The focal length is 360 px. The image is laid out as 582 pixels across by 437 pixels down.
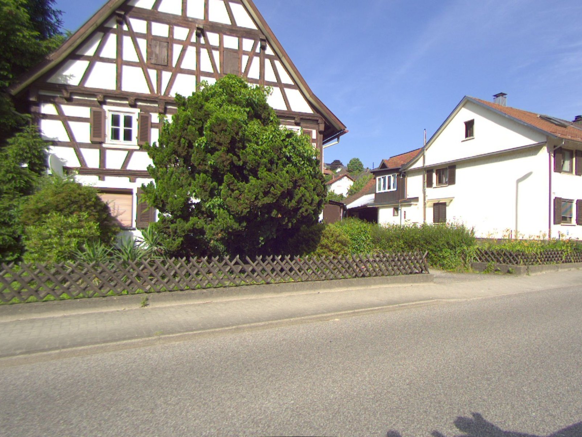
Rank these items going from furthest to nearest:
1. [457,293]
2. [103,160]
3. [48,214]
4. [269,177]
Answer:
1. [103,160]
2. [48,214]
3. [457,293]
4. [269,177]

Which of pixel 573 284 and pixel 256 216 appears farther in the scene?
pixel 573 284

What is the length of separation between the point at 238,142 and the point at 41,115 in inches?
277

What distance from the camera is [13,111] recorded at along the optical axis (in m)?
10.3

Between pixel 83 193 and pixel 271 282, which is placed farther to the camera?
pixel 83 193

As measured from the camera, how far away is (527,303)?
6.76 meters

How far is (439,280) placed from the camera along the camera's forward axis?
9059 mm

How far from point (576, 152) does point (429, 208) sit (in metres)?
8.49

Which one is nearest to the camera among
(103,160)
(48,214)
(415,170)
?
(48,214)

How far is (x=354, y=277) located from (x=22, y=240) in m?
7.73

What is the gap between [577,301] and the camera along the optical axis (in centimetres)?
693

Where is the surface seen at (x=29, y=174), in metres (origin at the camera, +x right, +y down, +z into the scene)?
(-6.63, -1.06, 9.24)

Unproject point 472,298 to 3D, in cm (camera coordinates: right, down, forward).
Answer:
(369, 155, 720)

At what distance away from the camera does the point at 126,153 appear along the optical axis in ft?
36.3

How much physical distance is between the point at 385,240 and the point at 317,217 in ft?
26.1

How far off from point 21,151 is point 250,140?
6859 millimetres

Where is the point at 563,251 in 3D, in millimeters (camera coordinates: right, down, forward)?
(9499, 1100, 12257)

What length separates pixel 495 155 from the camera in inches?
793

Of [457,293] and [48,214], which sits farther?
[48,214]

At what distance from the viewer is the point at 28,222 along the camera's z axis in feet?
27.2

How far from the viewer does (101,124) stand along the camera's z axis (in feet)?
35.7

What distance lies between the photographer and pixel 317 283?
7.32 m

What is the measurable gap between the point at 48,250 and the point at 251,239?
13.2 feet
